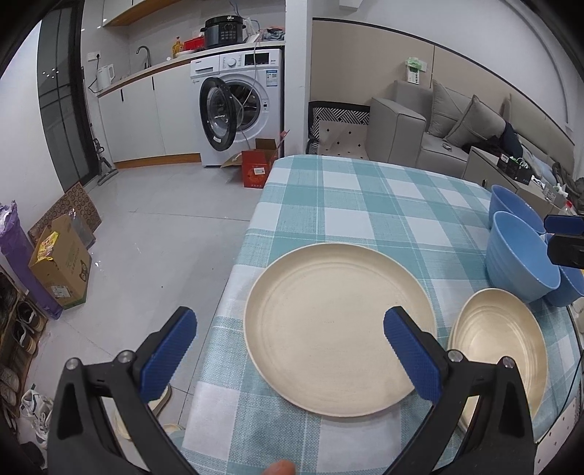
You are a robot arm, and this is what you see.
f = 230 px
If you stretched a string from the checked tablecloth at pixel (365, 205) straight to the spot at pixel (242, 135), how long would it be? Use a full sentence.
The checked tablecloth at pixel (365, 205) and the spot at pixel (242, 135) are 124.0 cm apart.

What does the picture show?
A gripper is held over a dining table with plates and bowls, in a home with a washing machine, a kitchen counter and a sofa in the background.

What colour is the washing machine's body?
The washing machine's body is white.

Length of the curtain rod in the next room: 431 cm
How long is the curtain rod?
431 cm

